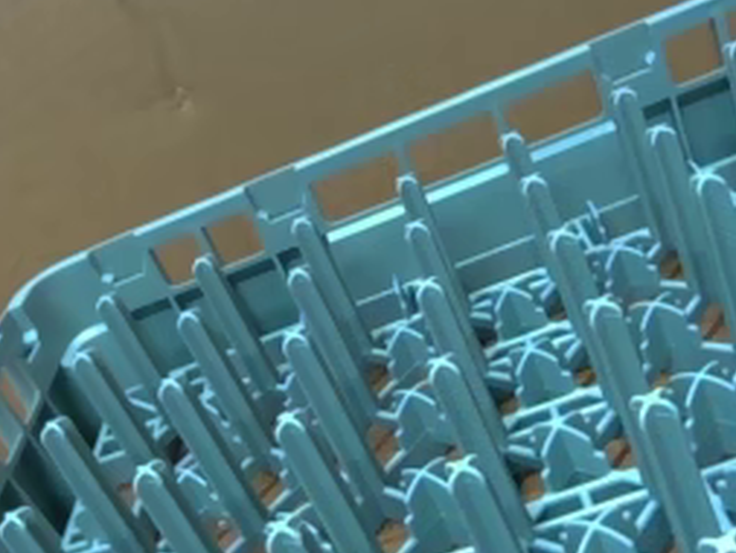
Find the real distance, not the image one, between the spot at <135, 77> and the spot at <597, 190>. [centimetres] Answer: 29.5 cm.
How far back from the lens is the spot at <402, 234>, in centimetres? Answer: 50.1 cm.
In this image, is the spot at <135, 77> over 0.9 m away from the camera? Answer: Nope.
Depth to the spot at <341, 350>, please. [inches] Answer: 17.0 in.
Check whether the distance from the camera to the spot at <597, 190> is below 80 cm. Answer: Yep.
